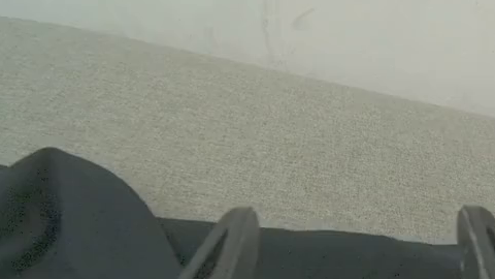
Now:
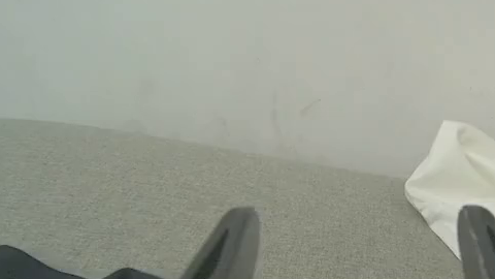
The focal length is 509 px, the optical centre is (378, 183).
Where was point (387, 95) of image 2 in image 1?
[385, 7]
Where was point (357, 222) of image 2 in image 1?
[341, 134]
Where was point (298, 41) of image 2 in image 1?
out of view
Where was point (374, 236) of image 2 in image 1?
[358, 148]
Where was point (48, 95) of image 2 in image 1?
out of view
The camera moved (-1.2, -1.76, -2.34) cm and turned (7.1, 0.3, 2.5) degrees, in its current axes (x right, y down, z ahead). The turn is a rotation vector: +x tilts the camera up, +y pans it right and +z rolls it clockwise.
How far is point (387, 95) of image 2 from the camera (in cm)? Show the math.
In image 1: (385, 7)
Lens distortion: small
Corrected for the turn = (385, 7) rotated by (-7.1, -0.3, -2.5) degrees = (376, 75)
Parallax in y = 75 - 95 = -20 px
Pixels from centre = 75 - 183 = -108 px
Depth = (focal length × move down - pixels from centre × move ahead) / parallax = (509 × (-1.76) - (-108) × (-2.34)) / (-20) = (-895.84 - 252.72) / (-20) = -1148.56 / (-20) = 57.4 cm
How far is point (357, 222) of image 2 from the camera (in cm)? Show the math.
In image 1: (341, 134)
Lens distortion: small
Corrected for the turn = (341, 134) rotated by (-7.1, -0.3, -2.5) degrees = (338, 199)
Parallax in y = 199 - 222 = -23 px
Pixels from centre = 199 - 183 = 16 px
Depth = (focal length × move down - pixels from centre × move ahead) / parallax = (509 × (-1.76) - 16 × (-2.34)) / (-23) = (-895.84 - (-37.44)) / (-23) = -858.4 / (-23) = 37.3 cm
